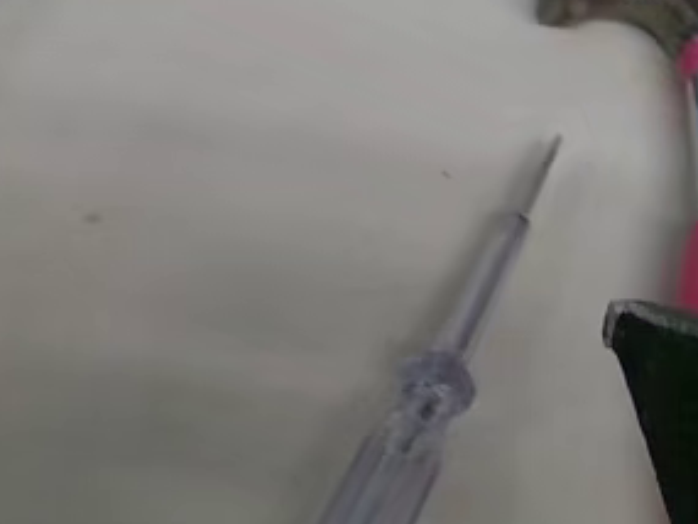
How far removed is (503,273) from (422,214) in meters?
0.020

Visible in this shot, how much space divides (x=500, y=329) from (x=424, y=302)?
0.57 inches

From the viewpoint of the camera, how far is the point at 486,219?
7.82 inches

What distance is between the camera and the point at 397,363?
175mm

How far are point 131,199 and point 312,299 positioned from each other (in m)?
0.043

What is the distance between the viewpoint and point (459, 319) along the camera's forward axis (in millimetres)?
183

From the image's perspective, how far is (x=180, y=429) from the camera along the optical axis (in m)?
0.162

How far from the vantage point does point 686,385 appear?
9.1 cm

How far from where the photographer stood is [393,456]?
0.539 ft

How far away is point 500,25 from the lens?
237mm

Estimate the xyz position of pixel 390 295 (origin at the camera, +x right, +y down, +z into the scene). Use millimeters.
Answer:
(7, 6, 185)

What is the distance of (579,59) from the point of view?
23.2 cm

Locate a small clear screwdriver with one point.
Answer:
(395, 473)

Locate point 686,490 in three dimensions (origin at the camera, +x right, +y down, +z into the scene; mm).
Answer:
(30, 20, 91)
